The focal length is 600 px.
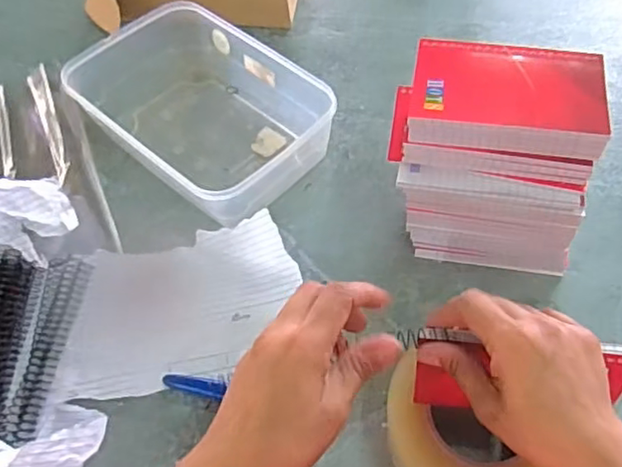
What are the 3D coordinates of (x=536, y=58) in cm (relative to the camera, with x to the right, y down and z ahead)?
(16.0, -12.4, 41.2)

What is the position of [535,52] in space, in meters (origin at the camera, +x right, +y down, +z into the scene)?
(0.161, -0.130, 0.416)

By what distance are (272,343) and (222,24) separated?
0.416 m

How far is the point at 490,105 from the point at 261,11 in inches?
15.15

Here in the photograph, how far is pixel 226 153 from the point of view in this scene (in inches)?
24.20

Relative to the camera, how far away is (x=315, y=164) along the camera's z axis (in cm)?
59.7

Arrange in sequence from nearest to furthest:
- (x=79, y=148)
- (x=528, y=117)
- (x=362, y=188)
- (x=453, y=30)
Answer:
1. (x=528, y=117)
2. (x=362, y=188)
3. (x=79, y=148)
4. (x=453, y=30)

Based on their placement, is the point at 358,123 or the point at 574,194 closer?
the point at 574,194

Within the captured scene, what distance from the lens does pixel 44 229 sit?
21.77 inches

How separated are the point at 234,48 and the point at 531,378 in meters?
0.473

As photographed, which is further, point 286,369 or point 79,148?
point 79,148

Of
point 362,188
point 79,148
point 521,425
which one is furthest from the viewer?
point 79,148

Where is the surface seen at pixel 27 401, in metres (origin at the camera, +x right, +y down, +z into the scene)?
(-0.210, 0.127, 0.490)

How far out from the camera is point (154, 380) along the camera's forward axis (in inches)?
19.41

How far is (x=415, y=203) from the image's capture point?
463 millimetres

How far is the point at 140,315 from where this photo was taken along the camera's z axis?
0.530m

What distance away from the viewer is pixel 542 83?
396 millimetres

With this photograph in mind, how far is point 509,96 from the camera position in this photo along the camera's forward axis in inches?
15.48

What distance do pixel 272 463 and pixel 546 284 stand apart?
31.3 cm

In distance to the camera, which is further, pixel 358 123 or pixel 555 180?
pixel 358 123

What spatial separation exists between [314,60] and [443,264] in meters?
0.296

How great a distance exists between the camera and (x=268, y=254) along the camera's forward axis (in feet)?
1.713

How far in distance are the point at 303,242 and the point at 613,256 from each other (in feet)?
0.905
